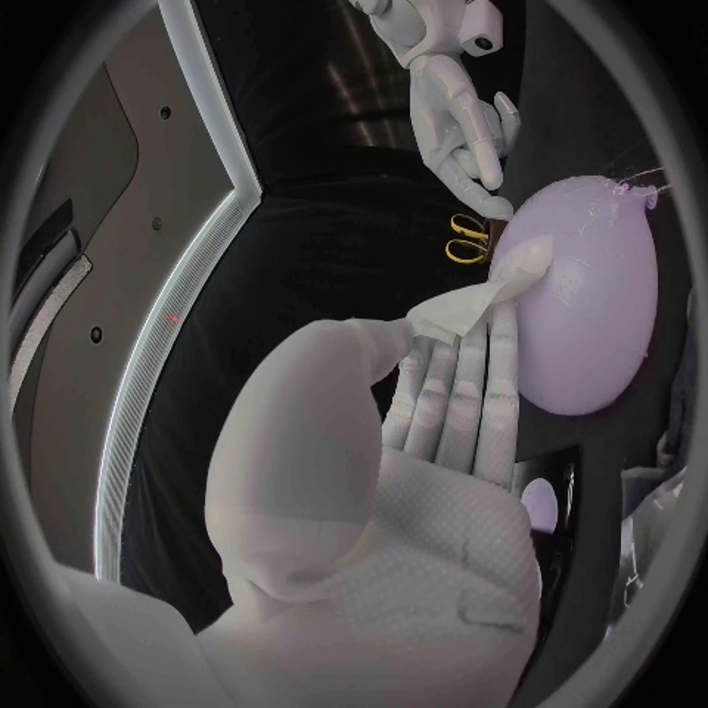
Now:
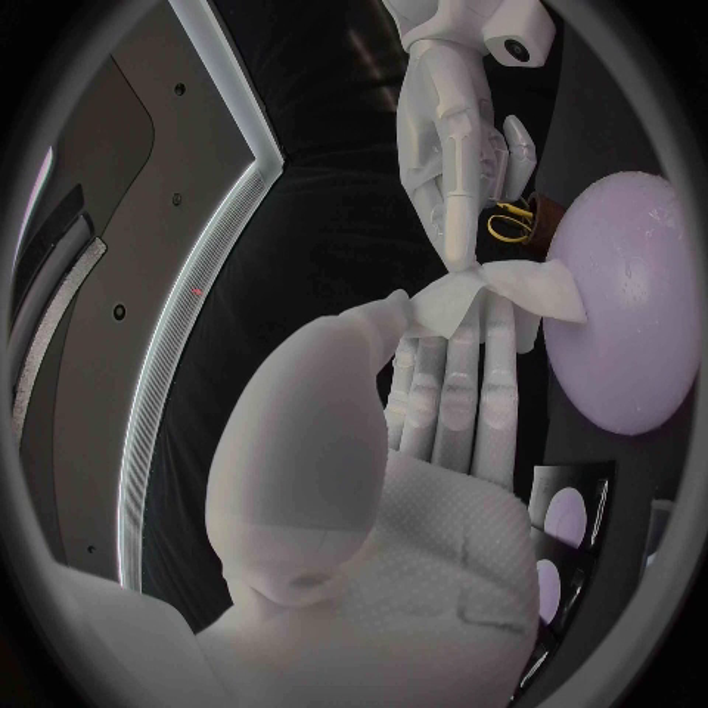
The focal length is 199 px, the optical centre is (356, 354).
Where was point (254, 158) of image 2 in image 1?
[233, 187]
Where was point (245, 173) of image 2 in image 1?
[224, 201]
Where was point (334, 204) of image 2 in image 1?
[309, 235]
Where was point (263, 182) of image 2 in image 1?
[241, 211]
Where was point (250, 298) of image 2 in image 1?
[226, 327]
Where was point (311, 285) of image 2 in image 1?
[287, 314]
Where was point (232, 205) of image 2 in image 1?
[210, 233]
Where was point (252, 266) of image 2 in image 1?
[229, 294]
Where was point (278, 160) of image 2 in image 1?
[256, 189]
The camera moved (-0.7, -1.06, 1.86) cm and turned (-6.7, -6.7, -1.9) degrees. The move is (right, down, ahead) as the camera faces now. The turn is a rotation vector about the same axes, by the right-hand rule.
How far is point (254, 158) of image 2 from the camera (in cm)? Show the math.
Match in image 1: (233, 187)
Lens distortion: too large to triangulate
Estimated depth ≈ 98.5 cm
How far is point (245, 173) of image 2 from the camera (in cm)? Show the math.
Match in image 1: (224, 201)
Lens distortion: too large to triangulate
Estimated depth ≈ 99.1 cm
